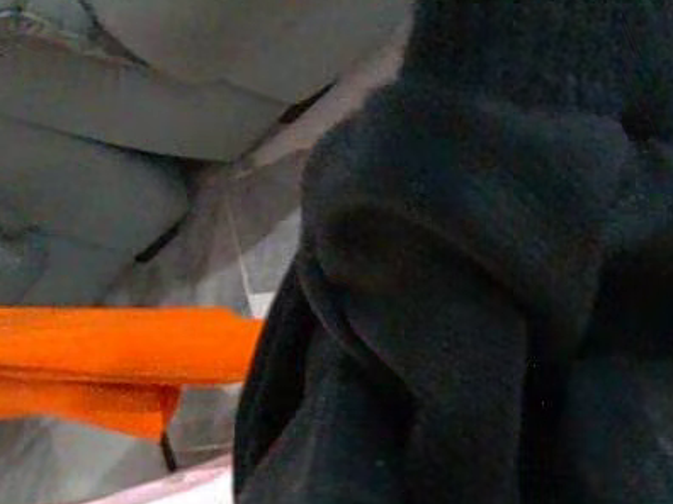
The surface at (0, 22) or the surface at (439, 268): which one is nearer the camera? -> the surface at (439, 268)
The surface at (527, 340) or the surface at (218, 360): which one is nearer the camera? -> the surface at (527, 340)
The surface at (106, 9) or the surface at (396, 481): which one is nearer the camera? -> the surface at (396, 481)
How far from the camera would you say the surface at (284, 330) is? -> 0.091 m
